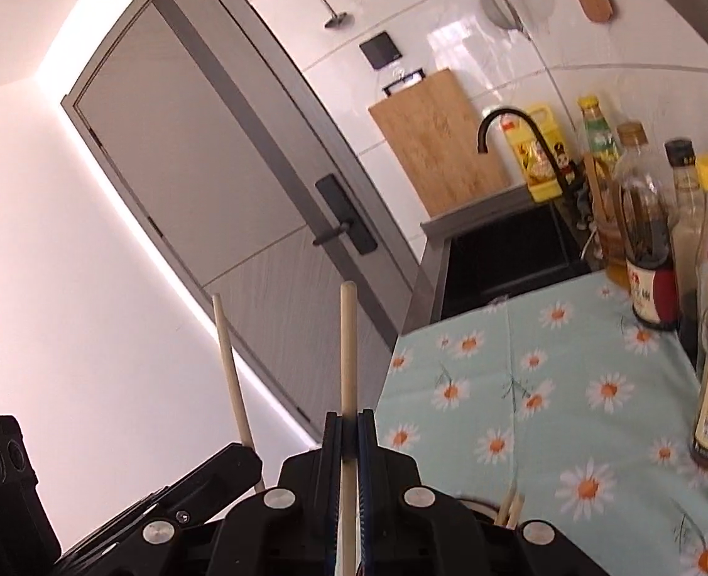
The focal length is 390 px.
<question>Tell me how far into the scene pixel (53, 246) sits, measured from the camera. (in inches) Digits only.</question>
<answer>44.2</answer>
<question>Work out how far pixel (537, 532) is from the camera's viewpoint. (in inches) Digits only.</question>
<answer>2.4</answer>
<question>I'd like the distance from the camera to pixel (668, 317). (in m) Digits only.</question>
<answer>0.364</answer>
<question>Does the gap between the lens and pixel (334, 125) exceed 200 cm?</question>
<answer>no</answer>
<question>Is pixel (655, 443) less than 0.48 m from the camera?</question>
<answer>yes</answer>
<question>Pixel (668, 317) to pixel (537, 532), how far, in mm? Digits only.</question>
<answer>469</answer>
